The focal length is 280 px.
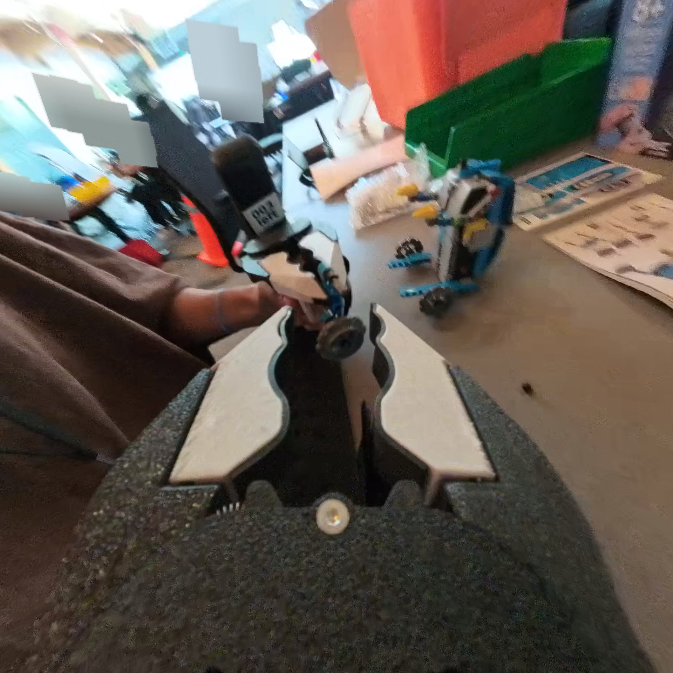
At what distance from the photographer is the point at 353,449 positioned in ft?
0.86

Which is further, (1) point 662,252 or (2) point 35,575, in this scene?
(1) point 662,252

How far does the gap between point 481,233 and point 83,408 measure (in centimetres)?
41.2

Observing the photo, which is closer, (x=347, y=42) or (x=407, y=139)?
(x=407, y=139)

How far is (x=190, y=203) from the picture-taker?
2121mm

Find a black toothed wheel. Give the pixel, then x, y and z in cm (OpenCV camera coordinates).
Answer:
(340, 339), at (0.3, 0.2, 20.0)

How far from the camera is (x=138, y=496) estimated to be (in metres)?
0.06

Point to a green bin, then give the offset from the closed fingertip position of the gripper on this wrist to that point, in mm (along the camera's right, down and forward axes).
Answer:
[509,109], offset (253, -316, 259)

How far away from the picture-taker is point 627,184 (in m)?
0.36

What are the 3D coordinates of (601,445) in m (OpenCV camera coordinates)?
(0.191, 0.078, 0.204)

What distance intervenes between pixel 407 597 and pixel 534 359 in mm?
280

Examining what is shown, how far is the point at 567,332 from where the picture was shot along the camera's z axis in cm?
26.7

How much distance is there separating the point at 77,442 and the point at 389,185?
55.6cm

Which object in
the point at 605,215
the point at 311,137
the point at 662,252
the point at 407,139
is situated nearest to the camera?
the point at 662,252

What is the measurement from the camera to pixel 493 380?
0.26m

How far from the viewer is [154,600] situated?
4.2 centimetres

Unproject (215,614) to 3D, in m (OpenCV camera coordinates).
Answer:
(-0.018, 0.040, 0.041)

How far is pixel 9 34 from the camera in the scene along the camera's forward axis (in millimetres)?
3671

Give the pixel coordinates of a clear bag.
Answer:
(378, 200)

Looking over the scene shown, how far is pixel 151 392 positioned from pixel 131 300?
0.405 ft
